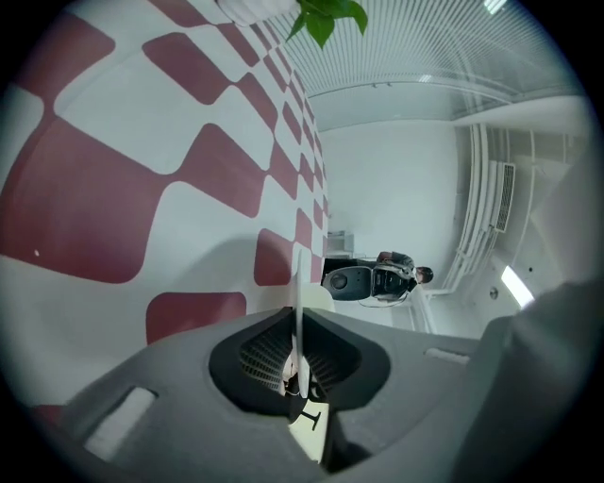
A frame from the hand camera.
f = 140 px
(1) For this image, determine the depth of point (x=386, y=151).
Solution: 1.716 meters
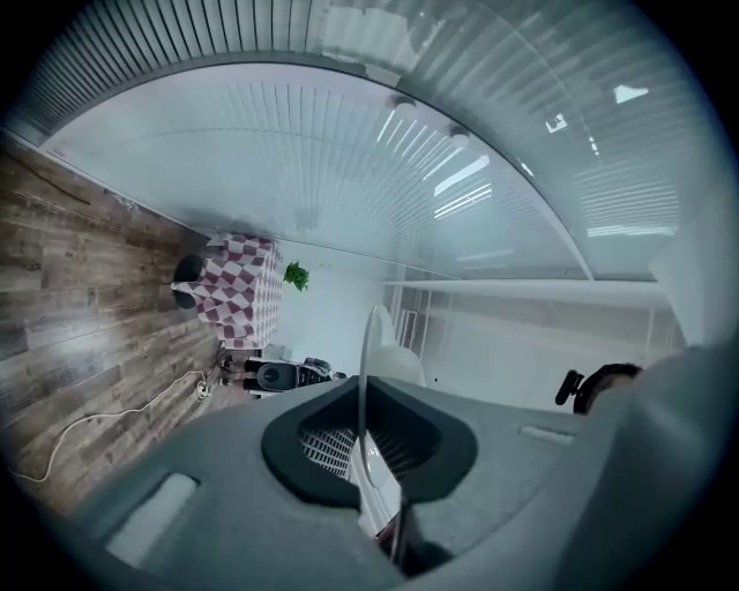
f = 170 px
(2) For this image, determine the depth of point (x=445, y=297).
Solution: 3.316 meters
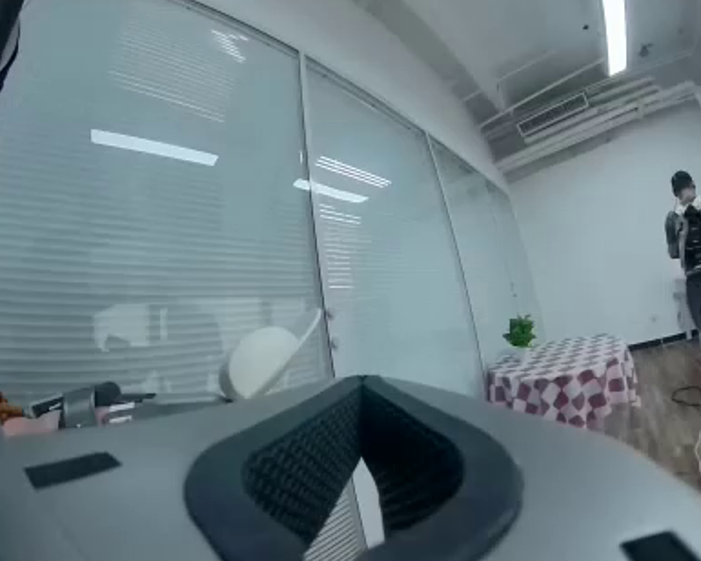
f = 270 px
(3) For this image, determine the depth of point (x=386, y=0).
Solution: 1.627 meters
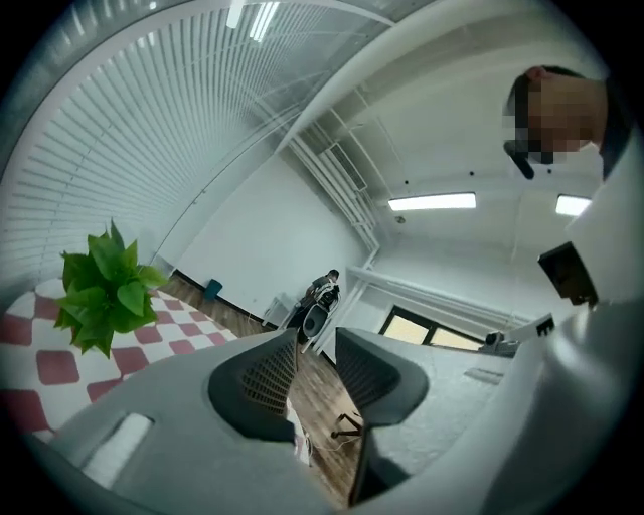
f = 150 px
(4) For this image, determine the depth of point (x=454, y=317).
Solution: 2.003 meters
